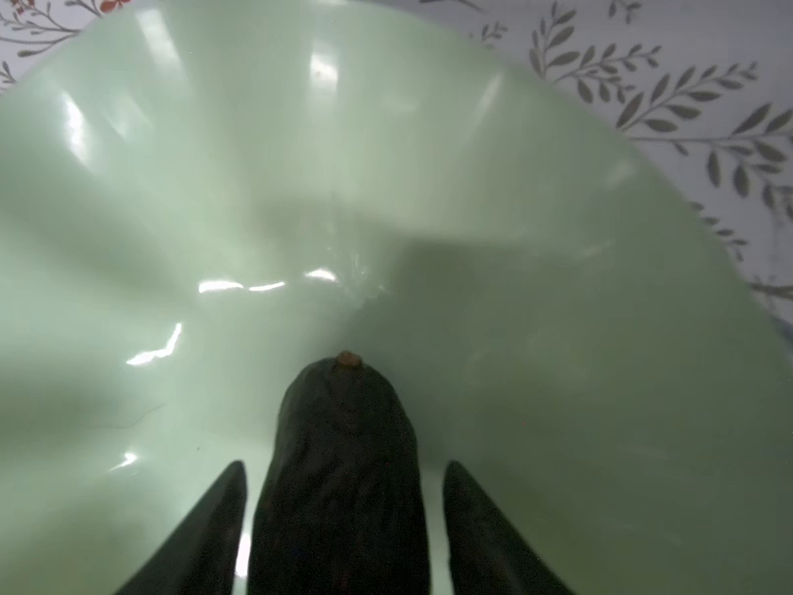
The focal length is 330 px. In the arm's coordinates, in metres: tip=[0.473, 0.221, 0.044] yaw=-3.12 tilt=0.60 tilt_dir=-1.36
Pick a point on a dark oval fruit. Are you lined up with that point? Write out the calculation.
Dark oval fruit: pixel (340, 495)
Spot straight below the gripper: (344, 480)
Offset right in the image ≈ 0.002 m
Offset up in the image ≈ 0.006 m (measured parallel to the ground, though from here the point appears below the landing spot)
Image right, in the arm's axes = (cos(yaw), sin(yaw)) = (cos(-3.12), sin(-3.12)) = (-1.000, -0.022)
Image up, in the arm's axes = (-sin(yaw), cos(yaw)) = (0.022, -1.000)
Move = offset right × image right + offset up × image up = 0.002 × (-1.000, -0.022) + 0.006 × (0.022, -1.000) = (-0.002, -0.006) m
Goal = tip + move = (0.473, 0.221) + (-0.002, -0.006) = (0.471, 0.215) m
Distance to move = √((-0.002)² + (-0.006)²) = 0.006 m
Lined up (within 0.02 m)? 0.006 < 0.02, so yes
